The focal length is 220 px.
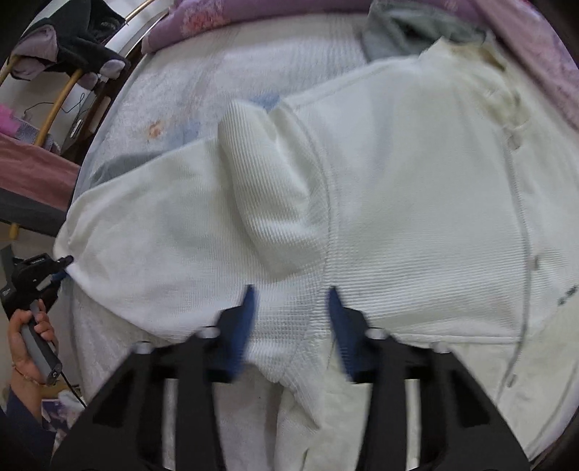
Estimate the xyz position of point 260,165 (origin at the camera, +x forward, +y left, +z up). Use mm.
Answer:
(185, 26, 61)

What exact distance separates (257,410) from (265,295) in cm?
13.2

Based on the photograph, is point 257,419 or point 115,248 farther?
point 115,248

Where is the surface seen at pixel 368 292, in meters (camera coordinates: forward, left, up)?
(0.163, -0.061, -0.044)

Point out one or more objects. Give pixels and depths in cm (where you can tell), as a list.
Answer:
- large white knit garment [415,202]: 17.7 cm
- grey cloth [405,32]

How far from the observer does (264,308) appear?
0.570 feet

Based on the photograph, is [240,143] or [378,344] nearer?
[378,344]

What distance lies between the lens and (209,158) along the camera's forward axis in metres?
0.25

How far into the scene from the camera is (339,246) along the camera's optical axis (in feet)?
0.58

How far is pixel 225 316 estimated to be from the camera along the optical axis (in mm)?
89

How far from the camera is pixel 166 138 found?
0.917ft

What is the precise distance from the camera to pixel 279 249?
18.4 centimetres

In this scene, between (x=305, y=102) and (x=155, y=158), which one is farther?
(x=155, y=158)

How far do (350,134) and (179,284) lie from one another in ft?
0.76

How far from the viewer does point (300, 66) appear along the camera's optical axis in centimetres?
24.1

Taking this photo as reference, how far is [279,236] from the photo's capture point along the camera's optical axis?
182 mm

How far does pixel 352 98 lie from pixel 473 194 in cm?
16.5

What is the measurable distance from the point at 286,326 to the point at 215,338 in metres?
0.10
